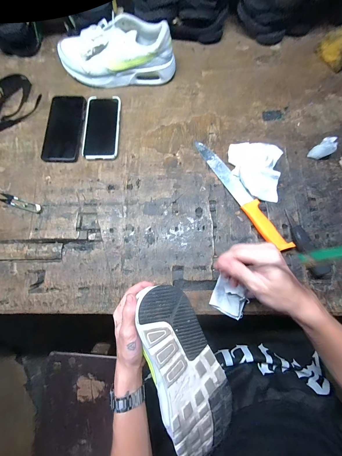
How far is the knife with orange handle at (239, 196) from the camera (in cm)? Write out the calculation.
Opposite edges: (196, 141), (285, 251)
Actual size parallel to the image plane ≈ 28.9 cm
Size in pixels = √((285 - 196)² + (251 - 141)²) = 141 px
Focal length ≈ 200 px
Depth = focal length · actual size / size in pixels = 200 · 28.9 / 141 = 41.0 cm
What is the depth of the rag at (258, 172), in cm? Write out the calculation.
Opposite edges: (261, 142), (261, 200)
Actual size parallel to the image plane ≈ 12.2 cm
Size in pixels = 200 - 142 = 58 px
Depth = focal length · actual size / size in pixels = 200 · 12.2 / 58 = 42.1 cm
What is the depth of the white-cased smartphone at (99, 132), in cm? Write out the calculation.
Opposite edges: (104, 98), (99, 159)
Actual size parallel to the image plane ≈ 14.1 cm
Size in pixels = √((104 - 99)² + (159 - 98)²) = 61 px
Depth = focal length · actual size / size in pixels = 200 · 14.1 / 61 = 46.2 cm
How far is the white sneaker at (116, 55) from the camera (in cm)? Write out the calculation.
Opposite edges: (57, 53), (172, 45)
Actual size parallel to the image plane ≈ 26.5 cm
Size in pixels = √((172 - 57)² + (53 - 45)²) = 115 px
Depth = focal length · actual size / size in pixels = 200 · 26.5 / 115 = 46.1 cm
